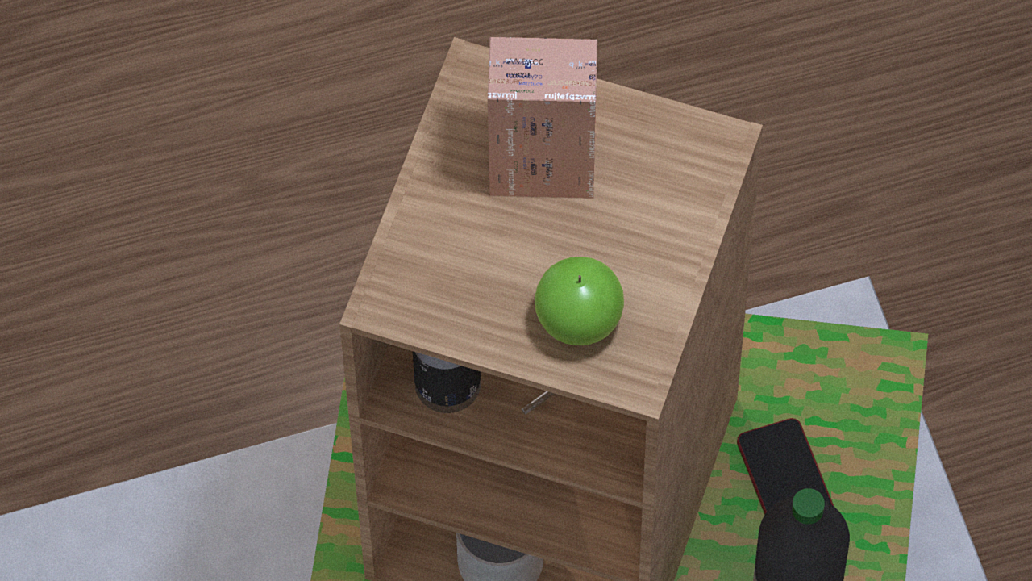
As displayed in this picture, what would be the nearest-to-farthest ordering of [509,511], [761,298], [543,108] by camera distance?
[543,108] → [509,511] → [761,298]

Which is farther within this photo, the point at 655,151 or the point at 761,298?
the point at 761,298

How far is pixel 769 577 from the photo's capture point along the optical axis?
3.919m

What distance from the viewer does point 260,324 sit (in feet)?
17.110

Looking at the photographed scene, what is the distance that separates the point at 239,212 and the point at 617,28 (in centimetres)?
56.8

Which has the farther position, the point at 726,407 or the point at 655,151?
the point at 726,407

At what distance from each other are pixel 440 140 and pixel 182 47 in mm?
1733

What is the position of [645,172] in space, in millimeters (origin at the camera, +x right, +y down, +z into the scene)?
(118, -108, 3709)

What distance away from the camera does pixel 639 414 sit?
3598 mm

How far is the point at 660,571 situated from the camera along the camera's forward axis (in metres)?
3.985

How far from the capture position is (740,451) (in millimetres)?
4201

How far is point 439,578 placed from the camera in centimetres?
413.0

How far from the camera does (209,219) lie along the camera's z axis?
17.347 feet

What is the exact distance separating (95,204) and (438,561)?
4.295 ft

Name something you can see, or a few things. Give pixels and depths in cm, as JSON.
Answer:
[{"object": "box", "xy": [542, 117], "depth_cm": 356.9}]

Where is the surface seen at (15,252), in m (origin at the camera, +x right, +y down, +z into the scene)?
(-0.648, -0.050, 5.267)

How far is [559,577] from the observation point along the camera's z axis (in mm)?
4130

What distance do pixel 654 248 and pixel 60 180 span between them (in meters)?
1.797
